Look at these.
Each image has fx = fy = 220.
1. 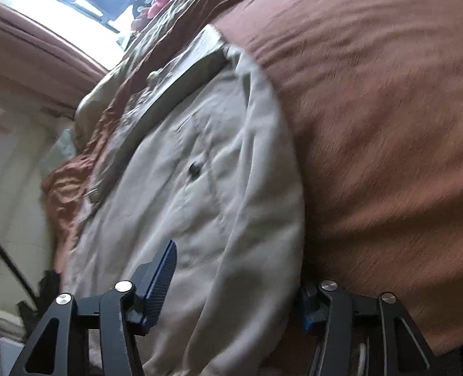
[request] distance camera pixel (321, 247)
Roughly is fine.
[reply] 10 centimetres
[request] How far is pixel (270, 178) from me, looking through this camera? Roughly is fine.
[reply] 11 centimetres
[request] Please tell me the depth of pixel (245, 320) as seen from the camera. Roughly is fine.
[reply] 9 centimetres
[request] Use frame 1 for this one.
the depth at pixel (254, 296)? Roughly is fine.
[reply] 9 centimetres
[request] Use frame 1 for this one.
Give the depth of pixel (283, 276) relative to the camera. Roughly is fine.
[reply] 9 centimetres
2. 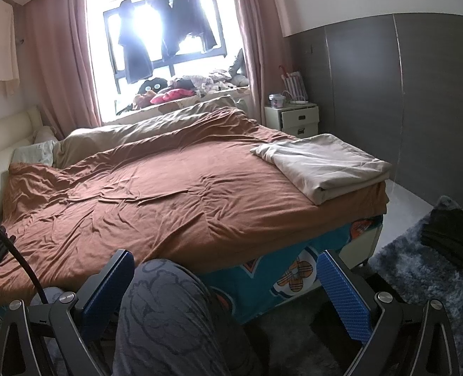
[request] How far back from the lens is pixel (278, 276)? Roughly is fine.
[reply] 54 centimetres
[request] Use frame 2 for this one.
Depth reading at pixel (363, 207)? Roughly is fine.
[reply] 57 centimetres
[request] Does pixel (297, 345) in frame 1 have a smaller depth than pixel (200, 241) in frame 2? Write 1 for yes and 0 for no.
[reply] 1
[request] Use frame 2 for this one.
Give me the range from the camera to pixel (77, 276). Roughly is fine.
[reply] 38 centimetres
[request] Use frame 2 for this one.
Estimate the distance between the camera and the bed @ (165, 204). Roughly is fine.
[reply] 61 centimetres
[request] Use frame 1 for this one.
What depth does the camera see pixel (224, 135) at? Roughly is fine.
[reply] 18 centimetres
